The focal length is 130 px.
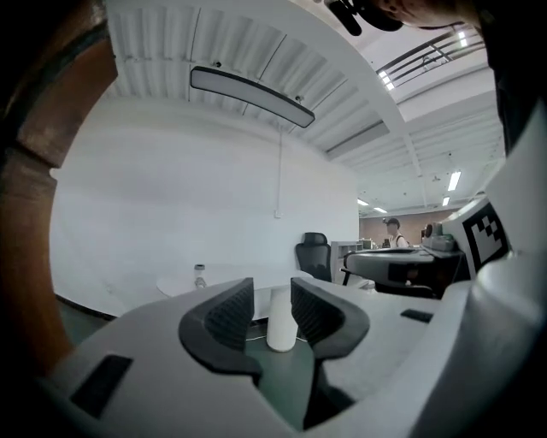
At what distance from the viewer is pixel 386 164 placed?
2.087m

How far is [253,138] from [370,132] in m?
1.783

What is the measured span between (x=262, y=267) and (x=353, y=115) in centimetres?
232.0

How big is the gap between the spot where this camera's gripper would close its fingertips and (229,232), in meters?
1.277

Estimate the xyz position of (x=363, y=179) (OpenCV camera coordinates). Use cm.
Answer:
(237.7, -98.5, 288.8)

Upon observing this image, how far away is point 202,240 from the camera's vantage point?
3.849ft

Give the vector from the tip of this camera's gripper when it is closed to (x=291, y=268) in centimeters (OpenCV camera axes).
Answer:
(23.5, 59.7, 144.4)

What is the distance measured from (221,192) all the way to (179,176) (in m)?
0.480

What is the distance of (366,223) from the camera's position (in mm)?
5312

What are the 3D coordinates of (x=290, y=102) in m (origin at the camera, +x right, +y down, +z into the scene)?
(0.170, -1.108, 0.995)

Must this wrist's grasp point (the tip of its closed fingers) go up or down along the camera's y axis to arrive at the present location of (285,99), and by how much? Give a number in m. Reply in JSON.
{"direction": "up", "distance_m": 1.166}

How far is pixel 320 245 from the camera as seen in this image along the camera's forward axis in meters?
1.626

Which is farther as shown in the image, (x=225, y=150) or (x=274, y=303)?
(x=225, y=150)

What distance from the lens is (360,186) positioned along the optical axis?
11.043 feet

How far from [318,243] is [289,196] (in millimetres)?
736

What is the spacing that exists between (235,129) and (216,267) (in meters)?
1.694

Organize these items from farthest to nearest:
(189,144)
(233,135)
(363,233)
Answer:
(363,233)
(233,135)
(189,144)

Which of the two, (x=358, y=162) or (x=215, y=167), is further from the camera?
(x=358, y=162)

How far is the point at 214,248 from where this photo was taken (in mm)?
1210

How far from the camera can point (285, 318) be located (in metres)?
0.937

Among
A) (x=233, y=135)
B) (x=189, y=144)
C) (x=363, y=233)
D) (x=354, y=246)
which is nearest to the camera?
(x=189, y=144)

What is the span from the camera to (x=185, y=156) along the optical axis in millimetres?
1181

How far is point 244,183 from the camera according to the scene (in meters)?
1.445

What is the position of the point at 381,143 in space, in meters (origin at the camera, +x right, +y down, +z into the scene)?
(1.821, -1.231, 1.594)

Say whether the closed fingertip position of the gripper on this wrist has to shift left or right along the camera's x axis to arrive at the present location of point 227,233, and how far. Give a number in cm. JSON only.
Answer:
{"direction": "left", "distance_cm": 47.3}

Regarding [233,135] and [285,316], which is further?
[233,135]

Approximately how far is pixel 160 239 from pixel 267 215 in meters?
1.157
